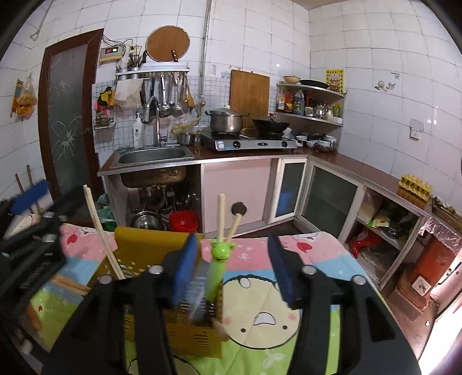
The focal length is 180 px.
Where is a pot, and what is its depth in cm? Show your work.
Position in the image: (225, 120)
Opposite edges: (210, 118), (242, 120)
Span in the image = √((242 − 210)² + (120 − 118)²) = 32 px
True span ≈ 22.6 cm
Distance from the camera = focal length × true span ÷ span in the image = 180 × 22.6 ÷ 32 = 127.1 cm
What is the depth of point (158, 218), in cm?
119.5
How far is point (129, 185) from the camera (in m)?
0.972
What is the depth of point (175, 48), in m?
1.064
